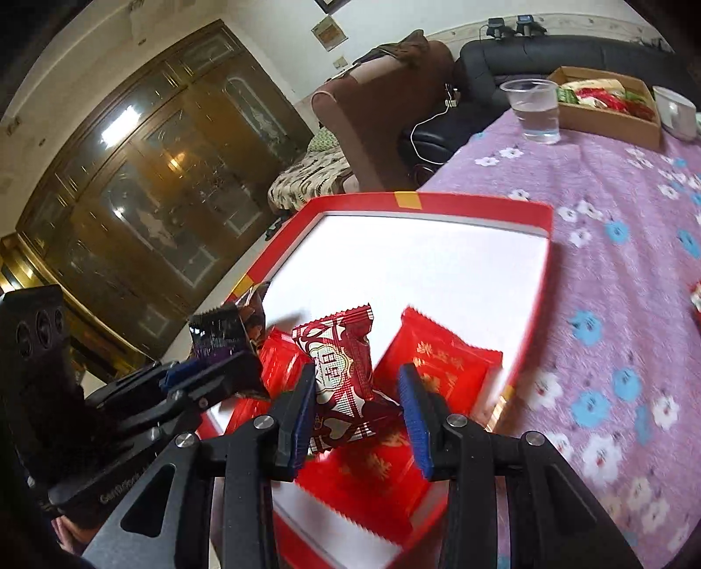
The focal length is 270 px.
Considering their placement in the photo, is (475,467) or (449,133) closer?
(475,467)

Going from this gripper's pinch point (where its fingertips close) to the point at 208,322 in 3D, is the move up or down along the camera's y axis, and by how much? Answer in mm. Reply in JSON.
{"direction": "up", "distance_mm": 25}

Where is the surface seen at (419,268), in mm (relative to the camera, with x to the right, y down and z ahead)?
(45, -24, 189)

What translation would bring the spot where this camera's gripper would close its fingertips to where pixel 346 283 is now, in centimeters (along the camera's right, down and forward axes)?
(-1.0, -5.1, 8.9)

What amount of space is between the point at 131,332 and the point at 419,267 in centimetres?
325.9

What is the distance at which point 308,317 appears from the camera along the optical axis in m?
0.22

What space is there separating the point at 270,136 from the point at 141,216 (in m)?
1.60

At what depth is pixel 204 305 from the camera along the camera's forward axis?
2532 mm

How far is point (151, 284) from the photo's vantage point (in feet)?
7.30

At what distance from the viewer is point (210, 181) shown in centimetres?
225.7

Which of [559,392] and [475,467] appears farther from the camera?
[559,392]

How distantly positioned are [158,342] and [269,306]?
10.198 ft

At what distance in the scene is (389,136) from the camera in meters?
1.06

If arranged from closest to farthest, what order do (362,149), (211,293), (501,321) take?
(501,321) < (362,149) < (211,293)

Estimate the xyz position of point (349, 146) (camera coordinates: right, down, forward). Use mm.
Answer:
(-31, -695, 1066)

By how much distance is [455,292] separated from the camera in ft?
0.54

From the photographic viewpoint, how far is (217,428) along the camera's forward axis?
19.3cm

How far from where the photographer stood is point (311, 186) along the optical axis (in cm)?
164.9

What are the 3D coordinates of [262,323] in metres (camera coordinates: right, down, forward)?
(-0.076, 0.018, 0.208)

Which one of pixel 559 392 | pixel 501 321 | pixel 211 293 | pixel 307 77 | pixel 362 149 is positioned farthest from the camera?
pixel 211 293

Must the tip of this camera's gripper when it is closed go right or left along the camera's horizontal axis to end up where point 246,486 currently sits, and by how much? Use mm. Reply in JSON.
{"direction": "left", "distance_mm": 27}

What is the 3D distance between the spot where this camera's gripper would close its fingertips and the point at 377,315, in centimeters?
6.2

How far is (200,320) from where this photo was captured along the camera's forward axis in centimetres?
13.7

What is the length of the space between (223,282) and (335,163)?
5.561 feet

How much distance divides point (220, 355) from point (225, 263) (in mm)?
2892

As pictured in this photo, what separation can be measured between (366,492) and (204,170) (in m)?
2.94

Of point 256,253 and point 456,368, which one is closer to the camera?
point 456,368
